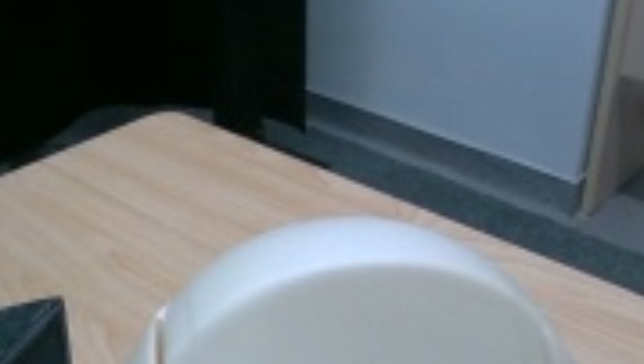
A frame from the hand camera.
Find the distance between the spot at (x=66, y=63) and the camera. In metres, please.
1.7m
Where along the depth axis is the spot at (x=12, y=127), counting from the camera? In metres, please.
1.7m
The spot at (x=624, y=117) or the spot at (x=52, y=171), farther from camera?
The spot at (x=624, y=117)
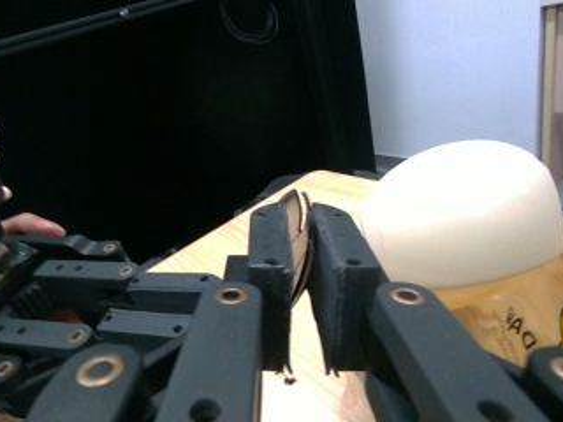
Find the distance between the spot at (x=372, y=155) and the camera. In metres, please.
1.8m
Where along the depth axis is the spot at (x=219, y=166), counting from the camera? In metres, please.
1.6m
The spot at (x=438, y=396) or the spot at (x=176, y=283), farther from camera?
The spot at (x=176, y=283)
